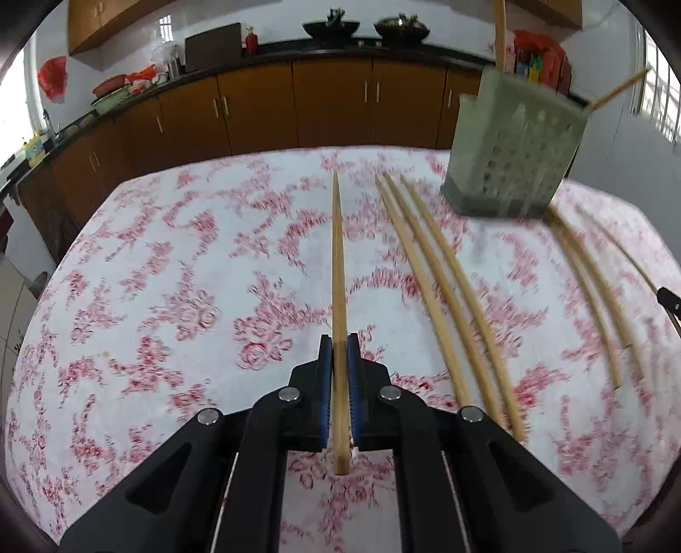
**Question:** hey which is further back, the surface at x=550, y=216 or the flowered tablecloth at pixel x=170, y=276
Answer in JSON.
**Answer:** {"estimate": "surface at x=550, y=216"}

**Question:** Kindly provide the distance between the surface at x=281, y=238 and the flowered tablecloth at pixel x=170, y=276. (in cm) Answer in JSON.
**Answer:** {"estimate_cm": 9.7}

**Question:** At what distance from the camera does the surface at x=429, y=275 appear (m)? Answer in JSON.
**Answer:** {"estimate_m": 0.178}

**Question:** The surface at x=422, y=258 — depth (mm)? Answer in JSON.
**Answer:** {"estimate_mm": 188}

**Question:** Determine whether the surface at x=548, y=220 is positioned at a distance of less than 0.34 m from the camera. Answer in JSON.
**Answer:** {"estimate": true}

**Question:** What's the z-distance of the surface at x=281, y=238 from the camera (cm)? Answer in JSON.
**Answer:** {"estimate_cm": 20.3}

